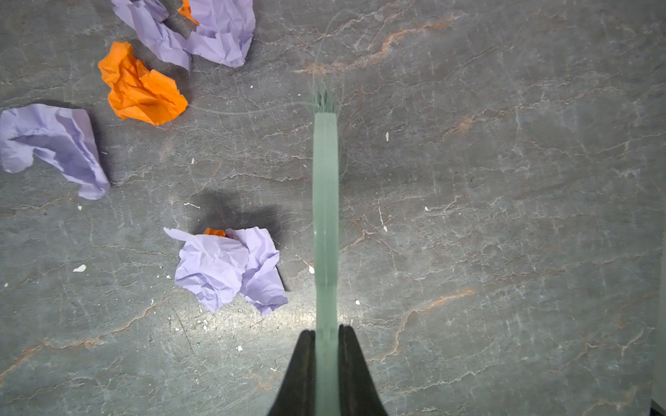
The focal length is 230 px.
Question: depth of pixel (101, 390)
Answer: Around 22.4 cm.

Question: If I'm looking through this camera, how far away is the green brush at (326, 216)?
Answer: Around 8.5 cm.

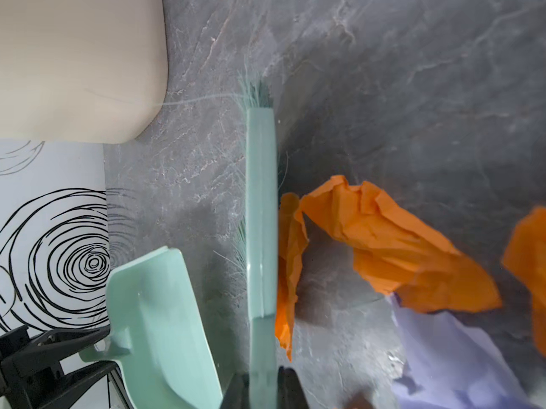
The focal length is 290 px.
Question: depth of pixel (167, 159)
Answer: Around 31.7 cm.

Question: If I'm looking through this camera, how far away is the lavender wad at (459, 374)?
Answer: Around 10.7 cm.

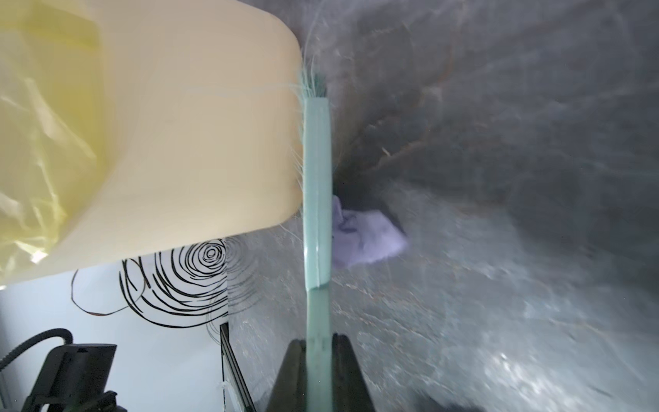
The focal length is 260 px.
Question: depth of pixel (74, 87)
Answer: Around 11.9 cm.

Question: If I'm looking through this camera, how far away is the lavender scrap at (364, 232)?
Answer: Around 17.9 cm.

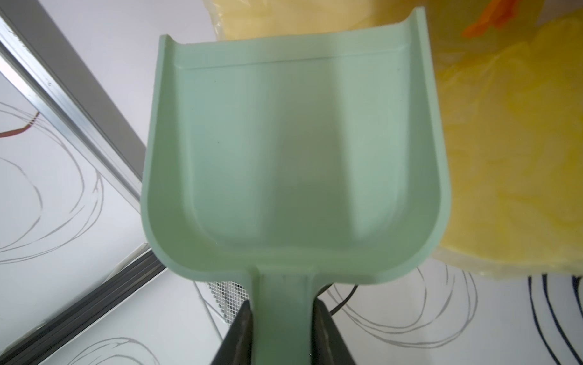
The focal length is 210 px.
Question: depth of the dustpan at (291, 150)
Answer: Around 12.7 cm.

Question: If I'm looking through this camera, how far away is pixel (73, 248)?
Answer: Around 30.3 cm.

